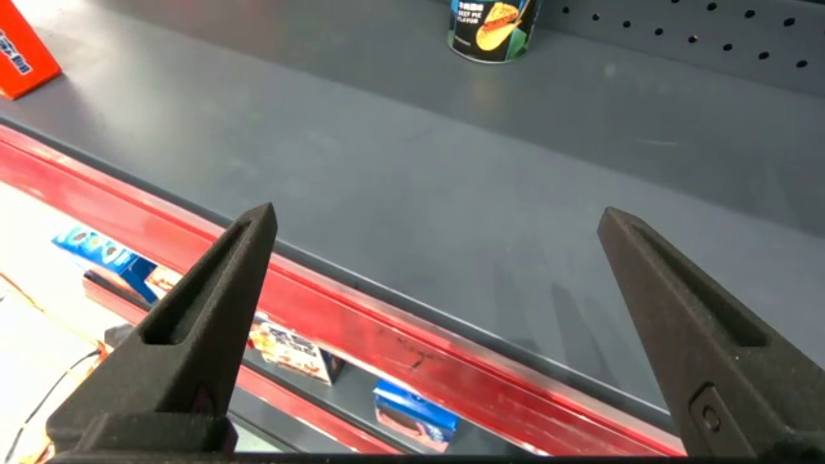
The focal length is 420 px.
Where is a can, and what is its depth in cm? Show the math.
Location: (491, 25)
Edges: (450, 31), (531, 31)
Apparent size = 531 - 450 = 81 px
Real size ≈ 6.9 cm
Depth = focal length * real size / apparent size = 420 * 6.9 / 81 = 35.8 cm
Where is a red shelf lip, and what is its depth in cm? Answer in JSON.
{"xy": [522, 405], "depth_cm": 19.7}
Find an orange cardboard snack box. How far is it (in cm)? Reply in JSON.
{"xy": [30, 66], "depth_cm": 29.8}
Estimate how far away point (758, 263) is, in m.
0.236
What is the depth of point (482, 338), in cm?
19.9
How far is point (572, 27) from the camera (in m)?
0.407
